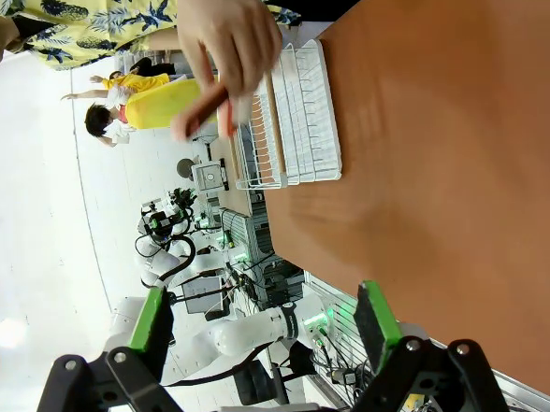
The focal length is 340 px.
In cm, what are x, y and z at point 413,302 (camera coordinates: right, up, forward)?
(24.0, -16.5, 53.8)

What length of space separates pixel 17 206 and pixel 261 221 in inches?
149.11

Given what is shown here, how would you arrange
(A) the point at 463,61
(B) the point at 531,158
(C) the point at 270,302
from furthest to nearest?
(C) the point at 270,302, (A) the point at 463,61, (B) the point at 531,158

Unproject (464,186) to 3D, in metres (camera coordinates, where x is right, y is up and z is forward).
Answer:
(0.251, 0.027, 0.403)

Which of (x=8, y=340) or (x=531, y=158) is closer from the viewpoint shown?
(x=531, y=158)

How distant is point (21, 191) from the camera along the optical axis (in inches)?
148.41

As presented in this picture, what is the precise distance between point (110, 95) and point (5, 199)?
286.7 centimetres

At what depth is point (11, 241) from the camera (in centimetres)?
369.0

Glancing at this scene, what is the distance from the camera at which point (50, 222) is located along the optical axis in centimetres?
396.2

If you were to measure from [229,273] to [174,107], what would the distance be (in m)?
1.36

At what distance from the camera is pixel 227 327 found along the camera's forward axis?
102.3cm

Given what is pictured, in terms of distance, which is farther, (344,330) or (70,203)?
(70,203)

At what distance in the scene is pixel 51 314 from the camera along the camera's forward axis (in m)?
3.90

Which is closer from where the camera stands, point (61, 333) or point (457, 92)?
point (457, 92)

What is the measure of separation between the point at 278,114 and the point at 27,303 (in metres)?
4.74

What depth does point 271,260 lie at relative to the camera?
2239mm

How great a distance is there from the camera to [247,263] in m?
2.20

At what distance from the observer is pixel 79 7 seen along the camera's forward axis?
552mm

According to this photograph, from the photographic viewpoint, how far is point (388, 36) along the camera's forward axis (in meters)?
0.48

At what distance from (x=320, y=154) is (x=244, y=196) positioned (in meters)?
1.43

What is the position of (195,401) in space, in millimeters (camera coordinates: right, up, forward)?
(-862, -2148, 3249)

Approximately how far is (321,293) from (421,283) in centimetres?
63.2

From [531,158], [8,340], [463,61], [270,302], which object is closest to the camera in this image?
[531,158]
